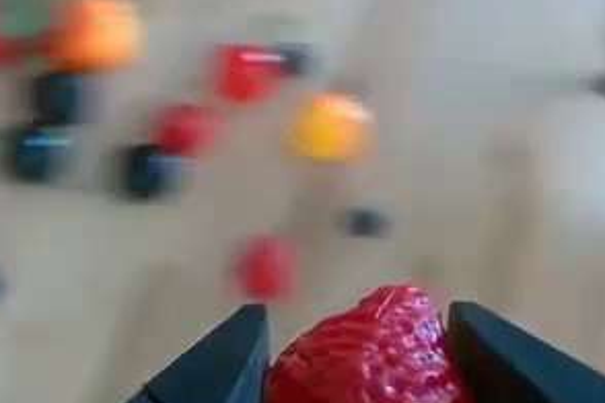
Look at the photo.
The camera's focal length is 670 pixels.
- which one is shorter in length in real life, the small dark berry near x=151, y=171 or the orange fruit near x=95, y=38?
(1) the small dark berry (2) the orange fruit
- 1
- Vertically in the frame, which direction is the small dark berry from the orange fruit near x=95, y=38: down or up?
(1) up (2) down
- 2
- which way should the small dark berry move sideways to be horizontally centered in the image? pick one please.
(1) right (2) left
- 1
